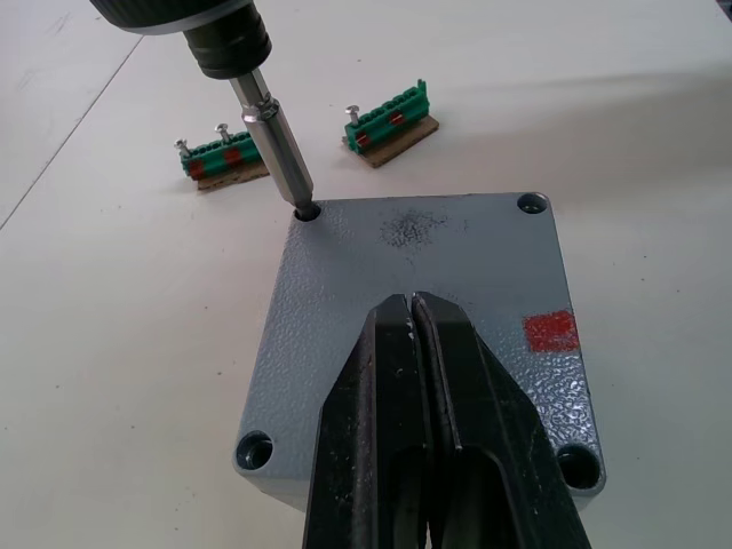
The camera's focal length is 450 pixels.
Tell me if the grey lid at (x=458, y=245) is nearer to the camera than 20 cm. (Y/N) Y.
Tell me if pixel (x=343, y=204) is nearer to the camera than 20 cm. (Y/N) Y.
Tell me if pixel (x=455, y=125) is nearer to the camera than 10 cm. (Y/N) N.
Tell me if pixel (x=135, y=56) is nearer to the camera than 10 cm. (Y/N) N.
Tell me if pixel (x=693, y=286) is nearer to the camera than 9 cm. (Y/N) N.
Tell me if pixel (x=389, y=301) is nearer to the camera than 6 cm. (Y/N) N.
